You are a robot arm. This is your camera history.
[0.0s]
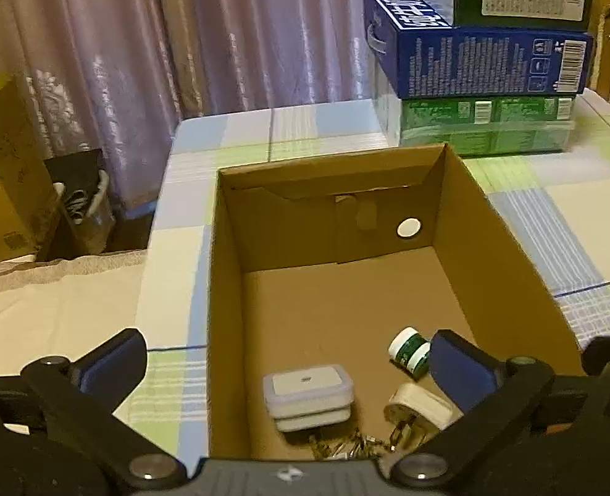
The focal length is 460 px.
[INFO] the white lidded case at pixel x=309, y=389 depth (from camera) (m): 0.315
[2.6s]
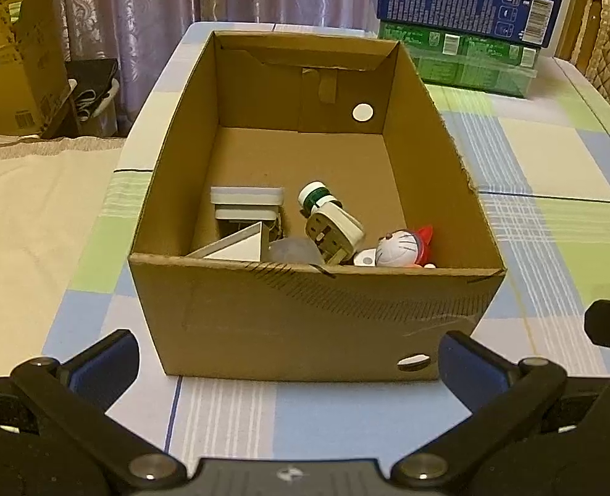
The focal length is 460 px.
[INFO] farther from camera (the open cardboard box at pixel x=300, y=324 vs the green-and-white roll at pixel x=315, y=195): green-and-white roll
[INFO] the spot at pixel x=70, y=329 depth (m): 0.345
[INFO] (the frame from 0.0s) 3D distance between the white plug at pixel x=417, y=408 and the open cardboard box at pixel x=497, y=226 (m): 0.146
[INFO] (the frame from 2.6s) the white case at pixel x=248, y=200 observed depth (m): 0.389
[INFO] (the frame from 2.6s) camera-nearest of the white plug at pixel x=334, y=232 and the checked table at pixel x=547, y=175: white plug
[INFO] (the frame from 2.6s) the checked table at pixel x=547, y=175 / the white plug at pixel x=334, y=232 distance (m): 0.333
